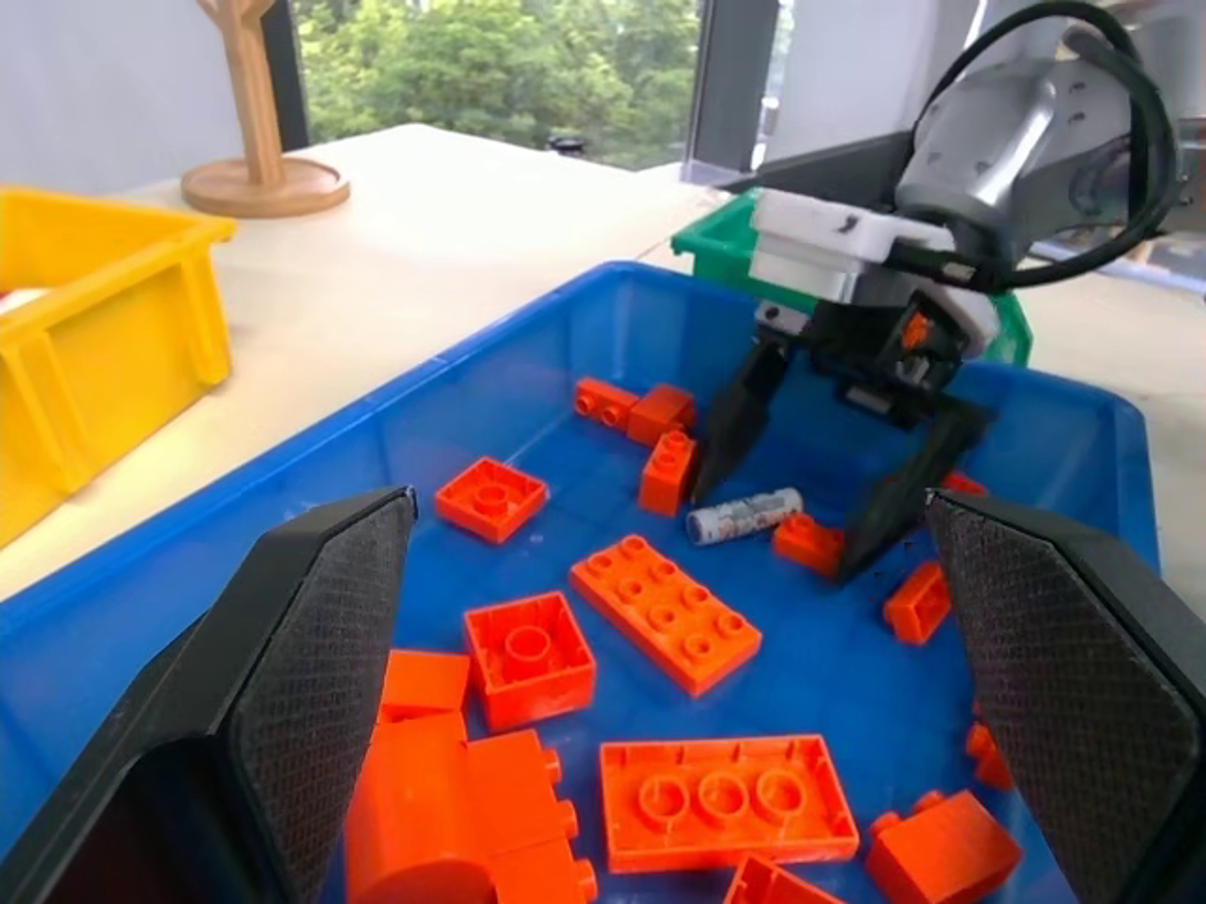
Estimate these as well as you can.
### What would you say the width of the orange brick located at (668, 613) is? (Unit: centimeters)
2.8

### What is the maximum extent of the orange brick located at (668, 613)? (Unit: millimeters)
58

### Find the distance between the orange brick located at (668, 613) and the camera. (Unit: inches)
9.1

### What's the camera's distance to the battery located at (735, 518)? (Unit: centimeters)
26.9

